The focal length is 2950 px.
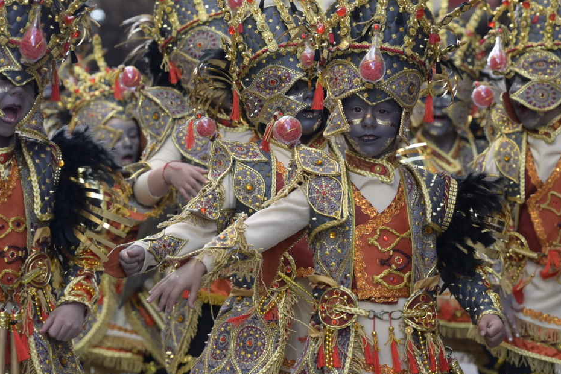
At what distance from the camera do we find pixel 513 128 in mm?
15754

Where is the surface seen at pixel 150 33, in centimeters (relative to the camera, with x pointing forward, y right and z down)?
(1686, -74, -88)

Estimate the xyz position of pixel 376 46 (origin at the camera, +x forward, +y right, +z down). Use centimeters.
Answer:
(1144, 37, -55)

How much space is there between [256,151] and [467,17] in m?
10.4

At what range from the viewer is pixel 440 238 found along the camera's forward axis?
12020 mm

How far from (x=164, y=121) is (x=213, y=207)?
15.5ft

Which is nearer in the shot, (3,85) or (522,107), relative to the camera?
(3,85)

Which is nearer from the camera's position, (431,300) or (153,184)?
(431,300)

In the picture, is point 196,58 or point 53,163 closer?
point 53,163

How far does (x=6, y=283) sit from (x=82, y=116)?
22.5 feet

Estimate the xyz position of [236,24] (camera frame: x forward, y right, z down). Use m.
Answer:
(13.35, -0.20, -0.74)

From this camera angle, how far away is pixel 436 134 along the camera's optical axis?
19437mm

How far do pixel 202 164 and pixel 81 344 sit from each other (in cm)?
216

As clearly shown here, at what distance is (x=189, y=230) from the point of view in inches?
443

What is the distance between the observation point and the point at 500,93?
56.6 ft

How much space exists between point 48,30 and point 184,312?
2.80 meters

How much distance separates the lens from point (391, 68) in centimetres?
1156

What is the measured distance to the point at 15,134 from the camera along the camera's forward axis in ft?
40.8

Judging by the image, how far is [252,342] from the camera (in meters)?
11.9

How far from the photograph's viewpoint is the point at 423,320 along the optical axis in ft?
37.4

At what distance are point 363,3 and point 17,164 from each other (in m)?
1.67
